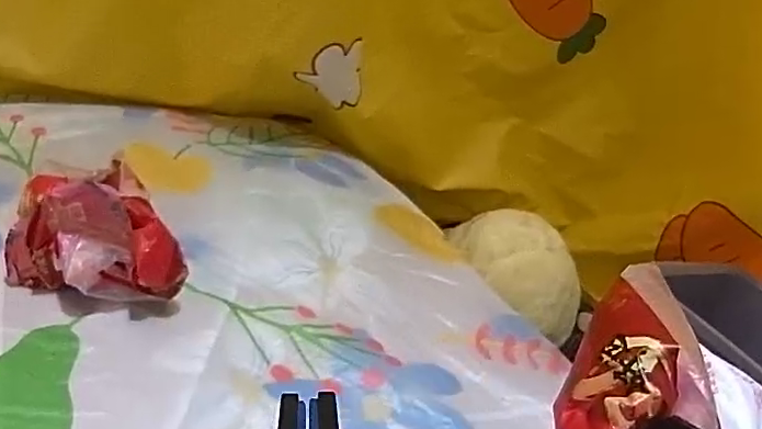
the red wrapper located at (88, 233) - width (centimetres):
5.9
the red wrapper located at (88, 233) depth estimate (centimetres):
30.7
